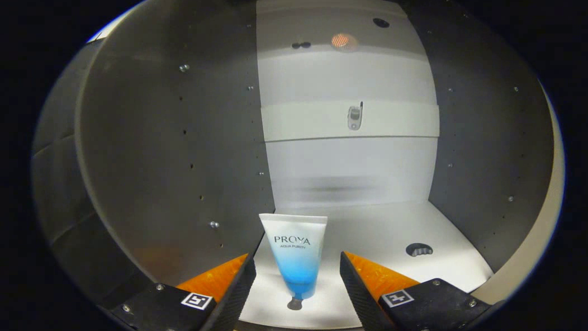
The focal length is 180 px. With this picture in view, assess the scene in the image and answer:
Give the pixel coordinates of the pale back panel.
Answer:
(348, 83)

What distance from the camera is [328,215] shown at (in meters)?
0.327

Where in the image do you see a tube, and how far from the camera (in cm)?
(295,253), 12.6 cm

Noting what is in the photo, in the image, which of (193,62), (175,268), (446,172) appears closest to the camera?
(175,268)

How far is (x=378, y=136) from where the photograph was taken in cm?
30.4

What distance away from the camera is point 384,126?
298 millimetres

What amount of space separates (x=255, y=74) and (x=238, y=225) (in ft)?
0.929

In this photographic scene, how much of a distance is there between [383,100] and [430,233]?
0.276m

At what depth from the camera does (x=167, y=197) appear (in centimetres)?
10.3

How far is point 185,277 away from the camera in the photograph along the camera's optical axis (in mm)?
95

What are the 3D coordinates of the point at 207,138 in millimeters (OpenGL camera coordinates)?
(-82, 31, -159)

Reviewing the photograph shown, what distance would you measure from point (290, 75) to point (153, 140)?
281 millimetres

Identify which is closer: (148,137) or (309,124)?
(148,137)

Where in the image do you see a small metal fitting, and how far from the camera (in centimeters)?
[354,117], 30.3 centimeters

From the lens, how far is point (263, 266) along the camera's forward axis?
0.209 m

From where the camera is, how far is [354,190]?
34.1 centimetres

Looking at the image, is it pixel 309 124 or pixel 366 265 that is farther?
pixel 309 124

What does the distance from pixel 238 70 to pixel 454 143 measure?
374 millimetres

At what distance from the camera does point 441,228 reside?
219 mm

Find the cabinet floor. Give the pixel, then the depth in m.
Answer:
(384, 233), 0.246 m

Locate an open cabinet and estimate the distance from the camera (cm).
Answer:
[172,155], 11.2 cm

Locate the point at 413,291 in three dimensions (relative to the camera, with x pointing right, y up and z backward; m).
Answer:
(0.059, -0.069, -0.053)
